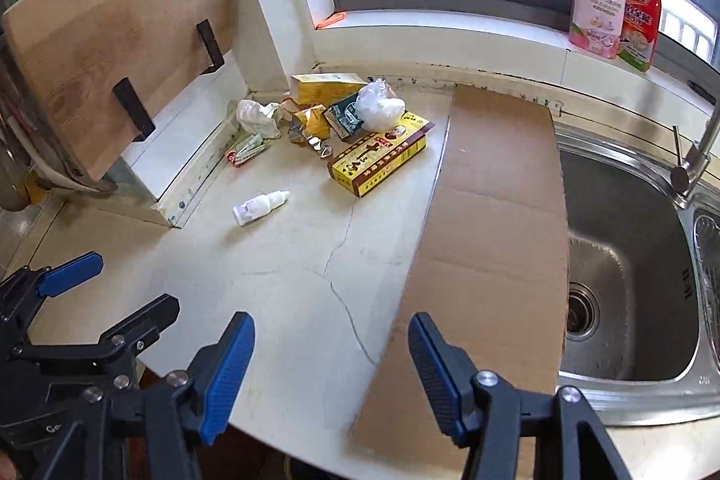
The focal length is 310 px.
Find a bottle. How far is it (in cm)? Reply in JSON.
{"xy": [259, 204], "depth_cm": 36.3}
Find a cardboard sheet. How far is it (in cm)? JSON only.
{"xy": [490, 218], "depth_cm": 29.8}
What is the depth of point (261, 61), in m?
0.443
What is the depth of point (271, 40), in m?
0.400
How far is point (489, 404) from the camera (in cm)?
6.7
